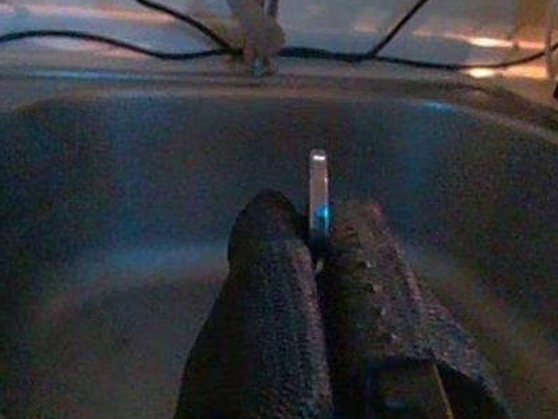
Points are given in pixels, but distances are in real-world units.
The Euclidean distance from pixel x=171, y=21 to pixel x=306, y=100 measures one hundred forty-one millimetres.
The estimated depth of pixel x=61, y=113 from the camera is three hundred ninety-one millimetres.
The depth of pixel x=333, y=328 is seventy millimetres.
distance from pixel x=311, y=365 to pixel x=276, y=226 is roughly twenty-five millimetres
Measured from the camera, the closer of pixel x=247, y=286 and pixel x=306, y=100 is pixel x=247, y=286.
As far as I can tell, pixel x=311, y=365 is sixty-one millimetres from the camera.
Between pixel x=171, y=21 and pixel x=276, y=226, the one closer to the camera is pixel x=276, y=226.
